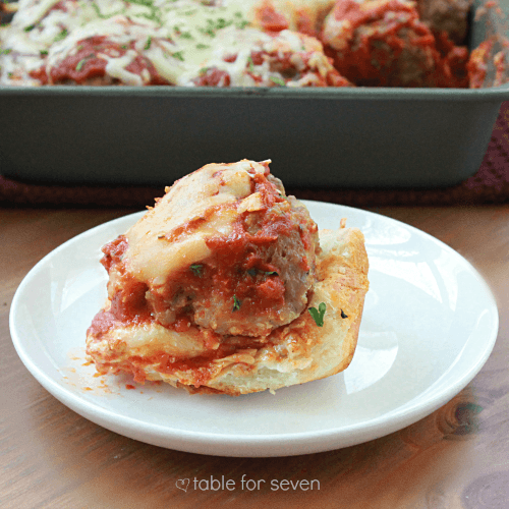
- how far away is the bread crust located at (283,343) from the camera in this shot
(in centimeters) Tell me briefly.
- Roughly 30.0 centimeters.
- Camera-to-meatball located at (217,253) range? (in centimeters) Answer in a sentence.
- It's about 29.1 centimeters away.
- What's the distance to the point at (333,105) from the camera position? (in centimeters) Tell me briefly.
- 42.8 centimeters, roughly.
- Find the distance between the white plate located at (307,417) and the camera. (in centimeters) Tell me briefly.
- Roughly 29.1 centimeters.
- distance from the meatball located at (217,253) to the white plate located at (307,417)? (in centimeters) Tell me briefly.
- approx 6.0 centimeters
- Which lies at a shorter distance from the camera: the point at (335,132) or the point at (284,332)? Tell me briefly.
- The point at (284,332).
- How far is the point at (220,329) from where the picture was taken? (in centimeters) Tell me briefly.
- Around 29.5 centimeters.
